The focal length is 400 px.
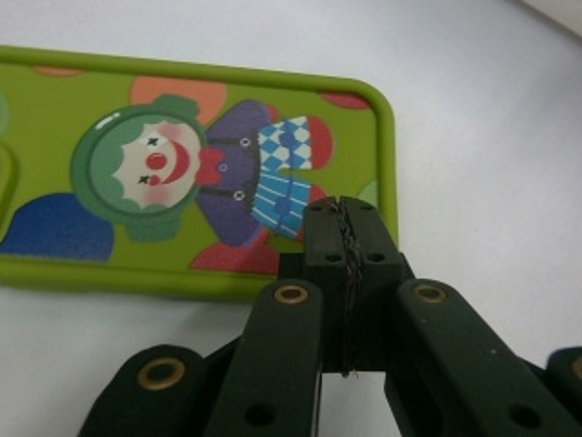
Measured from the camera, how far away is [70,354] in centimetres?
11.0

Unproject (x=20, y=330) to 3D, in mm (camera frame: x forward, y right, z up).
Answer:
(112, -75, -31)

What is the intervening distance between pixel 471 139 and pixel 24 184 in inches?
5.86

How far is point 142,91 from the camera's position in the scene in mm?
131

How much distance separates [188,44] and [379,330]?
0.432 ft

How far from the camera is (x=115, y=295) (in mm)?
116

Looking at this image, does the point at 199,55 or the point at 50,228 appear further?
the point at 199,55

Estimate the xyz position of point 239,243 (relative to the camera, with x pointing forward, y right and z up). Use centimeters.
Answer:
(11.7, -1.5, -0.7)

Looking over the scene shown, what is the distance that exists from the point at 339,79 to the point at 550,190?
85mm

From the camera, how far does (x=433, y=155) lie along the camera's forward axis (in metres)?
0.141

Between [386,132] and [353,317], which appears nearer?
[353,317]

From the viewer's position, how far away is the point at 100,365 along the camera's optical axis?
0.360 feet

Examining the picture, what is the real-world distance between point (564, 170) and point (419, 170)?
0.056 m

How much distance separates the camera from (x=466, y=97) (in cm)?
15.2

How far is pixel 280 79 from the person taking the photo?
137 millimetres

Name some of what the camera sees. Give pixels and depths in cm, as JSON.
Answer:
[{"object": "phone case", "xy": [140, 173], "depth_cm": 12.1}]

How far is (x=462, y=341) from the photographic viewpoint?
0.053m

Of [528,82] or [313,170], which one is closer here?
[313,170]
